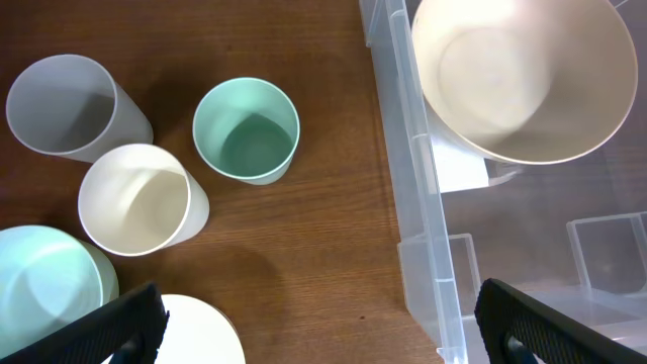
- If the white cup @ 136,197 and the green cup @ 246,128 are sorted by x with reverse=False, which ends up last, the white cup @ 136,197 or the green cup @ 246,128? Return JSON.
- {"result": "the green cup"}
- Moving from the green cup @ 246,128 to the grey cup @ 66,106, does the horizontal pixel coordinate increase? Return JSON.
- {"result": "no"}
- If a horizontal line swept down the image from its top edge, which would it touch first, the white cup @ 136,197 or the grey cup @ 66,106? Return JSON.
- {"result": "the grey cup"}
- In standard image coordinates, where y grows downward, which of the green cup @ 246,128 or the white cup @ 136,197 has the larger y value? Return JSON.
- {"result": "the white cup"}
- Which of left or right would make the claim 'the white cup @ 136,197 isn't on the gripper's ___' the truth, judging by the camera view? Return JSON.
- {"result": "right"}
